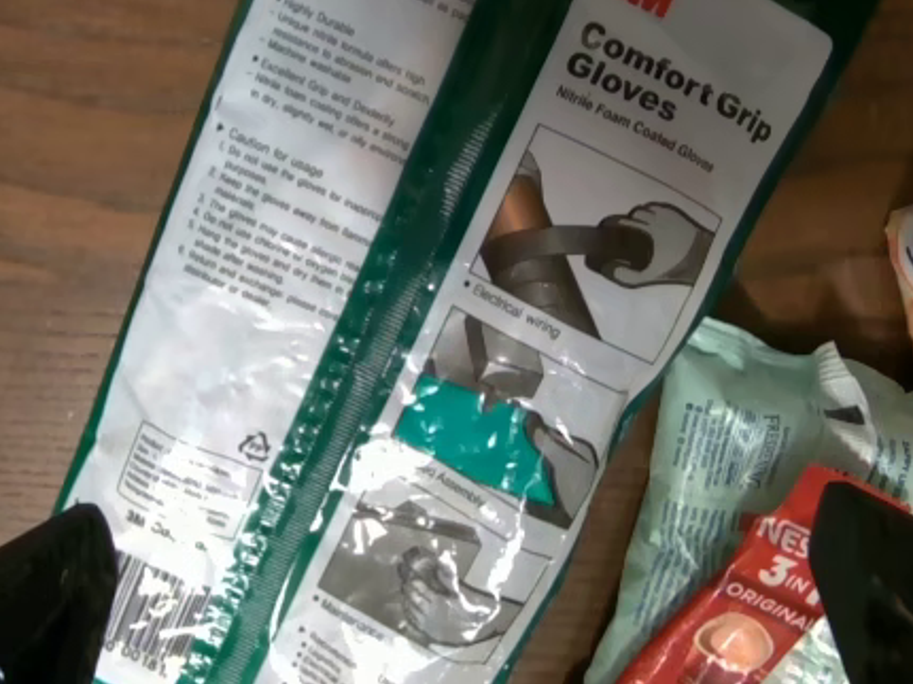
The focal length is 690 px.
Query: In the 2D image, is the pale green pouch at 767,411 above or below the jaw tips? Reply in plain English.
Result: The pale green pouch at 767,411 appears above the jaw tips in the 2D image.
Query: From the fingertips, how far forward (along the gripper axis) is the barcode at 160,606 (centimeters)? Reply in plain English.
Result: The along-axis distance from the fingertips to the barcode at 160,606 works out to 6.4cm.
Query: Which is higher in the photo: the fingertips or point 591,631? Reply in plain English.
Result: The fingertips are higher in the photo.
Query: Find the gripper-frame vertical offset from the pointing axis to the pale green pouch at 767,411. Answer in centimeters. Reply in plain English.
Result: For the arm to point straight at the pale green pouch at 767,411, its up/down shift in the end effector's frame is 2.2cm down.
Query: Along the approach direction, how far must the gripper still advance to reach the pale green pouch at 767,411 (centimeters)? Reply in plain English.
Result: Counting only the direction the gripper points, the pale green pouch at 767,411 is ahead of the jaw tips by 7.0cm.
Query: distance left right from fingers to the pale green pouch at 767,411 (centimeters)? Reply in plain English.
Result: Relative to the jaws, the side-to-side position of the pale green pouch at 767,411 is 7.7cm to the right.
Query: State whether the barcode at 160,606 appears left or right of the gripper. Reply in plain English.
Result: Aligning the TCP with the barcode at 160,606 requires a shift to the left.
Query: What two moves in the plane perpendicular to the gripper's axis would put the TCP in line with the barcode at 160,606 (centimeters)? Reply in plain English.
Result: The in-plane displacement from the gripper axis to the barcode at 160,606 amounts to 7.9cm to the left and 8.3cm down.
